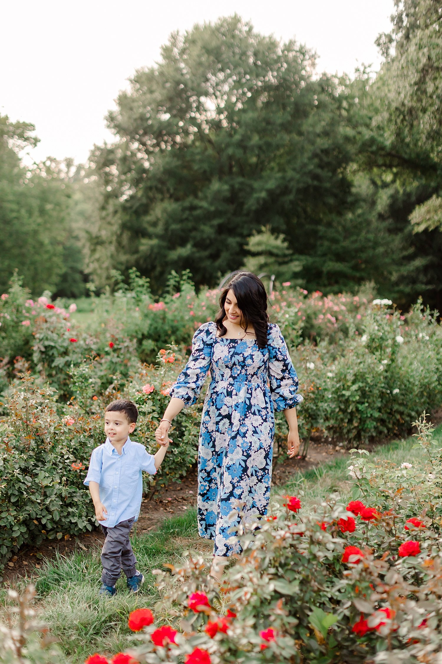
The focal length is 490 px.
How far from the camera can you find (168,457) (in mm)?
3855

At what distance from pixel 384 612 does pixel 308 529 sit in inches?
12.6

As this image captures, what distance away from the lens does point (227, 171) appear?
21.1m

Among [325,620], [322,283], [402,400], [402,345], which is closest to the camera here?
[325,620]

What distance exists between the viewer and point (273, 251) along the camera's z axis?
56.0 ft

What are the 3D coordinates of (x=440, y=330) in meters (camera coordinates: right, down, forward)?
(3.06, -0.02, 6.89)

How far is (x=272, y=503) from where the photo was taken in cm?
195

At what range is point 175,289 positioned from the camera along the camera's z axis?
20.2m

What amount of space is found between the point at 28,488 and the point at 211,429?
1216mm

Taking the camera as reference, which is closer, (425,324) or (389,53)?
(425,324)

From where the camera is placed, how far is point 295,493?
3.76 metres

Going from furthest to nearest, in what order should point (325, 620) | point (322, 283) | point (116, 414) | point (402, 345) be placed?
1. point (322, 283)
2. point (402, 345)
3. point (116, 414)
4. point (325, 620)

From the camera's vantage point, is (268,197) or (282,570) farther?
(268,197)

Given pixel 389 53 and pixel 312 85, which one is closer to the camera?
pixel 389 53

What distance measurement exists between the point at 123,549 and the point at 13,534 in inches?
28.2

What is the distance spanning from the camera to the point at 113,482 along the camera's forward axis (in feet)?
8.20

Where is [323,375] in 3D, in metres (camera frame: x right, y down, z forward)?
(1.08, 0.46, 5.19)

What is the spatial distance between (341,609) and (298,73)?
2310 cm

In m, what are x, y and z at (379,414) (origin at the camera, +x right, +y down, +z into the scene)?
(1.60, 0.83, 4.99)

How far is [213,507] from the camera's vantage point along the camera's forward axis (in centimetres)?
275

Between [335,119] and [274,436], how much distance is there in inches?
753

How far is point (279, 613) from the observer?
143 centimetres

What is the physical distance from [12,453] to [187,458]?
4.58ft
